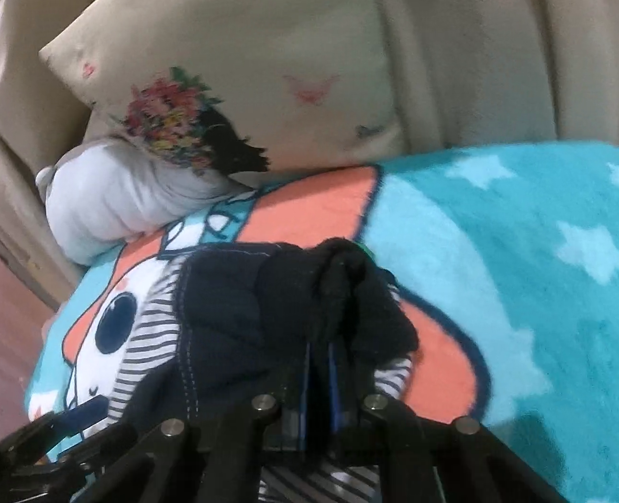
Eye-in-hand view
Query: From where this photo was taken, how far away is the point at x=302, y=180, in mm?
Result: Estimated at 306 mm.
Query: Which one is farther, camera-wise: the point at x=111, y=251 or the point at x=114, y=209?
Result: Farther: the point at x=111, y=251
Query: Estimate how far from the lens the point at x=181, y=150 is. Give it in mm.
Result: That's 273 mm.
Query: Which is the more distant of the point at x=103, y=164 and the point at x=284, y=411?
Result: The point at x=103, y=164 lies farther out.
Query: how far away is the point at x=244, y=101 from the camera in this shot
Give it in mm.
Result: 213 mm, roughly.
